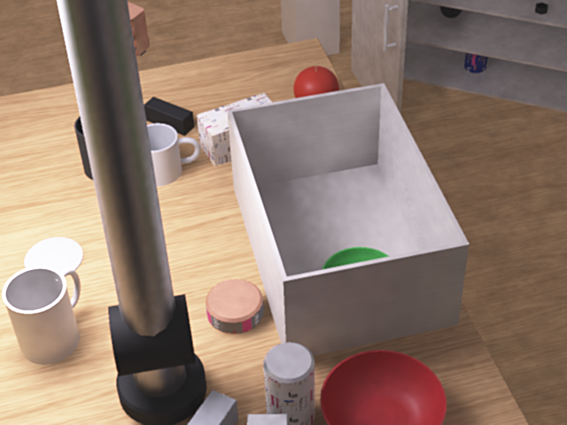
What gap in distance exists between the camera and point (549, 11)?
2.75 meters

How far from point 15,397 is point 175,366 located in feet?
0.86

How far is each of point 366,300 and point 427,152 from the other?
4.687 feet

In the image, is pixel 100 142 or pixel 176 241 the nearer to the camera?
pixel 100 142

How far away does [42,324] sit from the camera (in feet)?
4.58

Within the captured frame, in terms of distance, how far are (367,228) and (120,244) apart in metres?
0.54

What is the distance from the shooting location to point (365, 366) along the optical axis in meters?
1.40

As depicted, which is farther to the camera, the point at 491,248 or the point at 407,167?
the point at 491,248

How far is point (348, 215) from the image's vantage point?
165.7cm

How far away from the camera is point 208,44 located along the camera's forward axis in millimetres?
3179

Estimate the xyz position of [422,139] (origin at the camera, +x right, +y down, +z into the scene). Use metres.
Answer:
(0.386, -0.204, 2.811)

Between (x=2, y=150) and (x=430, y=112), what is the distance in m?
1.44

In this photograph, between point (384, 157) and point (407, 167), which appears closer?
point (407, 167)

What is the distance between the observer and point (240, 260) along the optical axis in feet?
5.23

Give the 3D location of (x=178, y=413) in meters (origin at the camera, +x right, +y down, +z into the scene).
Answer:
(-0.141, 0.270, 1.359)

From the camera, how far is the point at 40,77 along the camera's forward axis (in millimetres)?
3080

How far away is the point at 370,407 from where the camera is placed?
1.38 m

